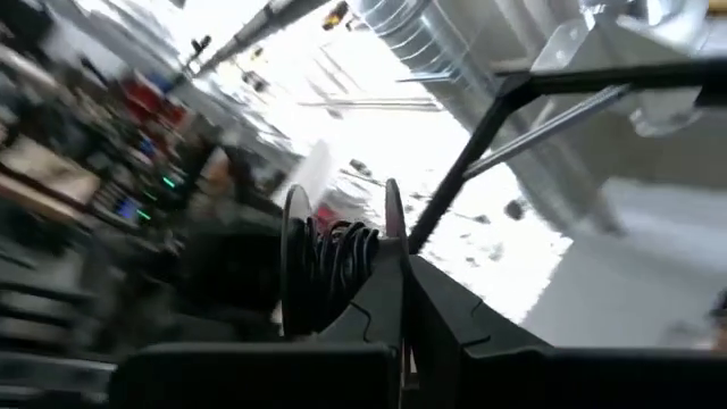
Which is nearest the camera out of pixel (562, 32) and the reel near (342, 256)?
the reel near (342, 256)
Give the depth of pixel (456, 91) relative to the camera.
approximately 285.2 centimetres
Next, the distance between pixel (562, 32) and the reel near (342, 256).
approximately 234.1 centimetres
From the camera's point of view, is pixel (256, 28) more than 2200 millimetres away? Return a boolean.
true
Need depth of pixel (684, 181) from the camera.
approximately 283.2 centimetres
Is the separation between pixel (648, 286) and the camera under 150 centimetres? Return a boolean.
false
